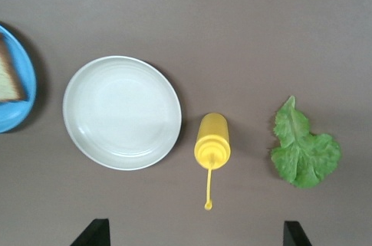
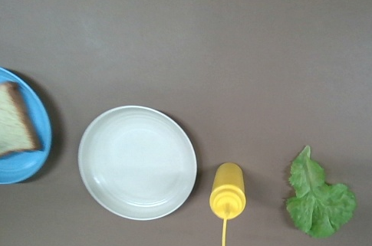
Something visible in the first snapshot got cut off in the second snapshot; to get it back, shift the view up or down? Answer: Down.
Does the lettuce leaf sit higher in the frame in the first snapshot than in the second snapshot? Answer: Yes.
